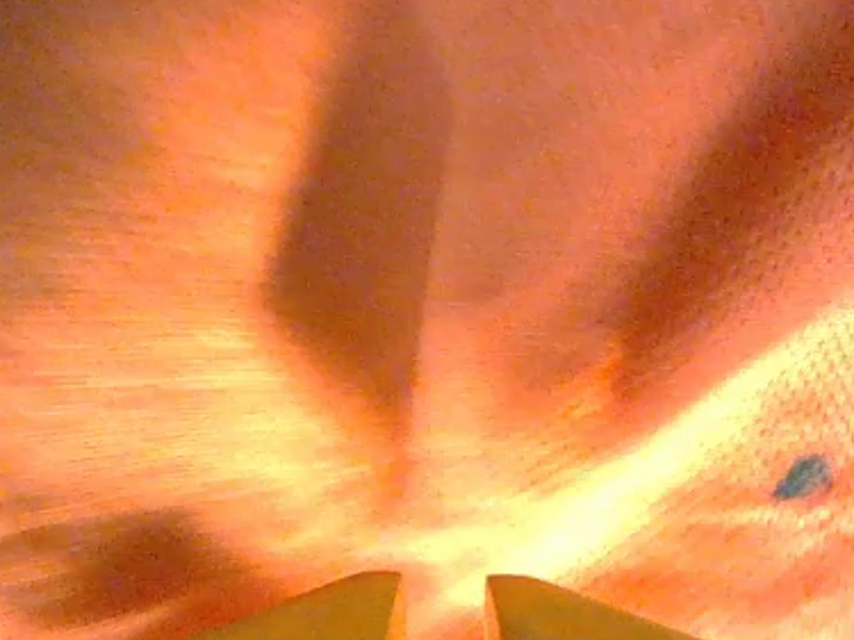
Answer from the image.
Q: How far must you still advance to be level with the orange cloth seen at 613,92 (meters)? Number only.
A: 0.019
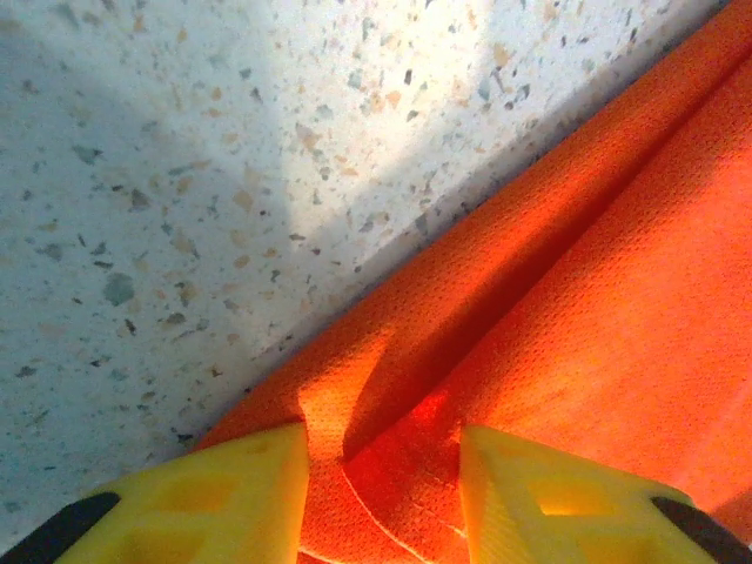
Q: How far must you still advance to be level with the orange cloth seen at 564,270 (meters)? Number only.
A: 0.023
